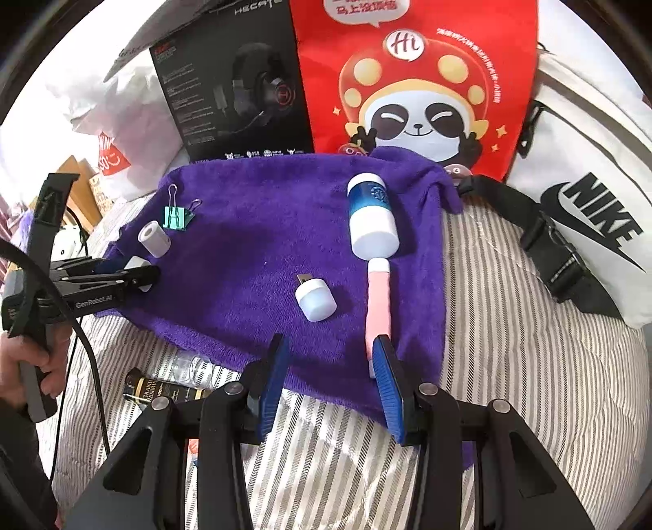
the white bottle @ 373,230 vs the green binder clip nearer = white bottle
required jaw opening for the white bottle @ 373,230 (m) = 0.033
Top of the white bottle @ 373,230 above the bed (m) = 0.041
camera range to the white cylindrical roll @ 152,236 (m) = 0.215
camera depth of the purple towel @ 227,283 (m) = 0.203
